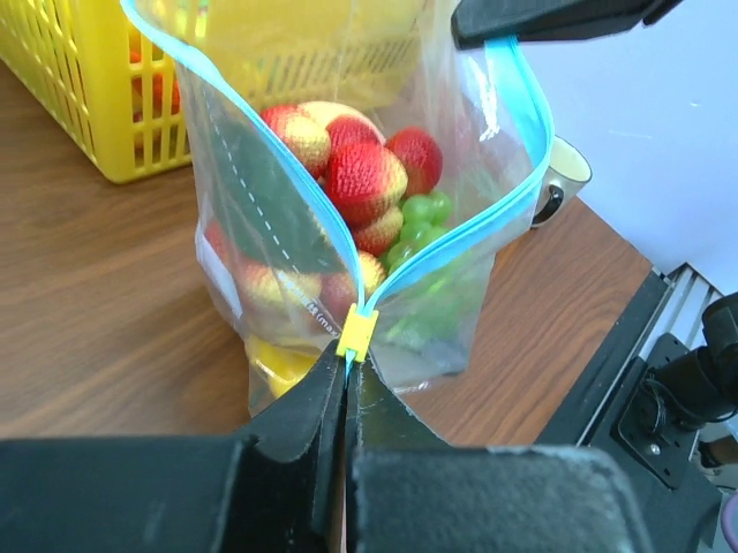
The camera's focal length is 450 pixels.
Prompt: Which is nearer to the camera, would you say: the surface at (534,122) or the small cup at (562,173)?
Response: The surface at (534,122).

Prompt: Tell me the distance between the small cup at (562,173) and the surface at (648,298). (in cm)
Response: 21.2 centimetres.

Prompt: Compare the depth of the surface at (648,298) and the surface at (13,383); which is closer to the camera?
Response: The surface at (13,383).

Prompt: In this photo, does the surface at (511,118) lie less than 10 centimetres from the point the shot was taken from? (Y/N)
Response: N.

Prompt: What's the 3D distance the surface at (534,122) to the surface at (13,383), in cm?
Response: 31.0 centimetres.

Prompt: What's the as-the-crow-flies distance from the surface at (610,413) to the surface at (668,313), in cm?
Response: 23.1 centimetres.

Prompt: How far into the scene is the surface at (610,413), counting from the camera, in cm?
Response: 42.9 centimetres.

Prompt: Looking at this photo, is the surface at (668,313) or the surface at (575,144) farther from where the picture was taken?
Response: The surface at (575,144).

